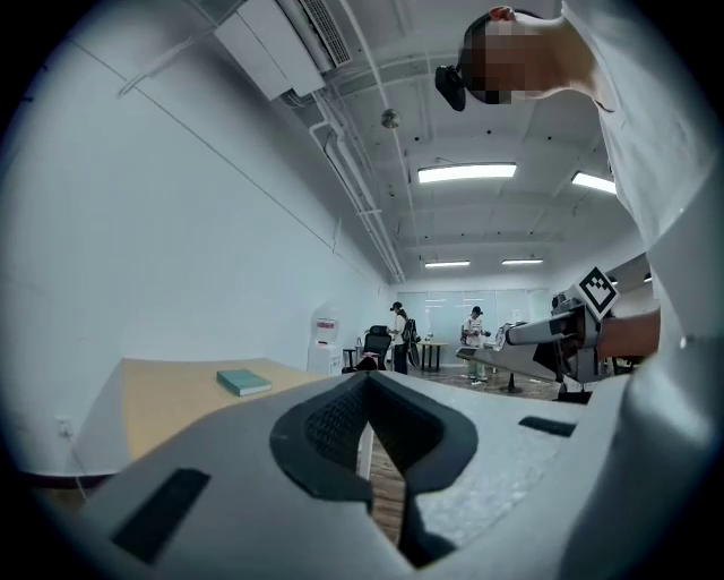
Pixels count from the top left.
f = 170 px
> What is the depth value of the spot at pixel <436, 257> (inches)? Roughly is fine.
The depth is 214 in.
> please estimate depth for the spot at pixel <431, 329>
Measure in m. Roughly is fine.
Estimated at 5.12 m.
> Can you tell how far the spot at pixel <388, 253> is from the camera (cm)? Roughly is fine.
Maybe 375 cm.
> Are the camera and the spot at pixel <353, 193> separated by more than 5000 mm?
no
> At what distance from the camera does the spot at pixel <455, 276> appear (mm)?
Approximately 5284 mm.
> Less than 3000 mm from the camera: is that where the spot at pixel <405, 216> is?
no
